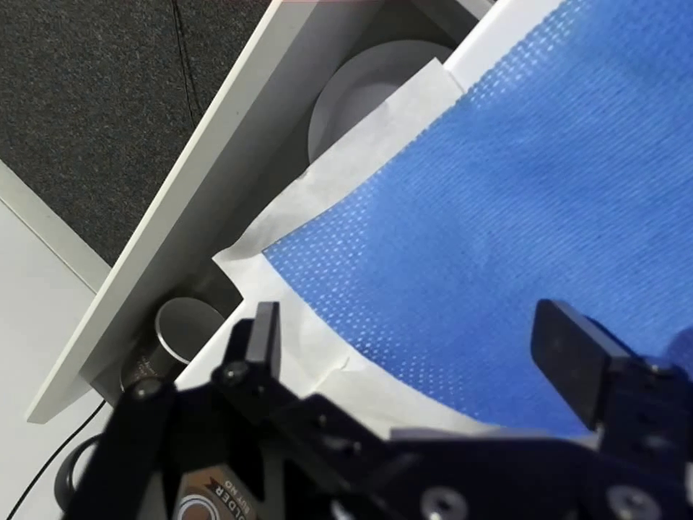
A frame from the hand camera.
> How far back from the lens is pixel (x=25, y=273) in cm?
approximately 133.4 centimetres
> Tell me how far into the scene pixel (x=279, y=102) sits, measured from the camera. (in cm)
approximately 36.2 centimetres
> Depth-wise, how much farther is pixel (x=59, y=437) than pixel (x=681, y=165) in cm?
approximately 92.0 centimetres
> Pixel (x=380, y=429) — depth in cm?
approximately 27.0 centimetres
